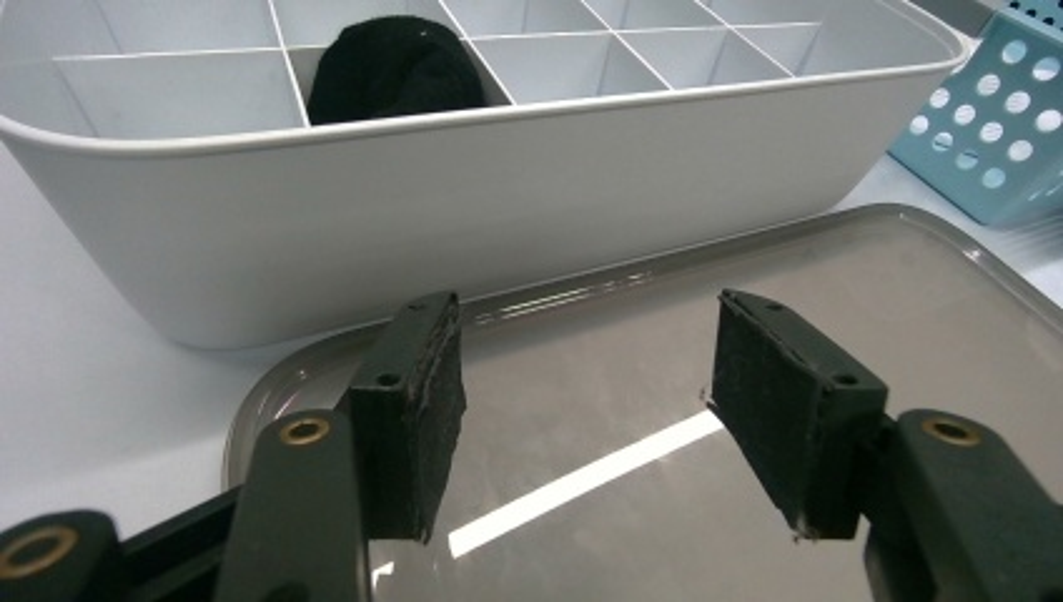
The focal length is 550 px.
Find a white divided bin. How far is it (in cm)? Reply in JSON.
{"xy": [688, 119], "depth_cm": 15.5}
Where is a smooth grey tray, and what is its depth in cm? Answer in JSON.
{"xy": [607, 507], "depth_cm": 14.9}
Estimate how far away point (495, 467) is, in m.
0.151
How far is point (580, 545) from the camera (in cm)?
14.1
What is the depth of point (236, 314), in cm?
14.8
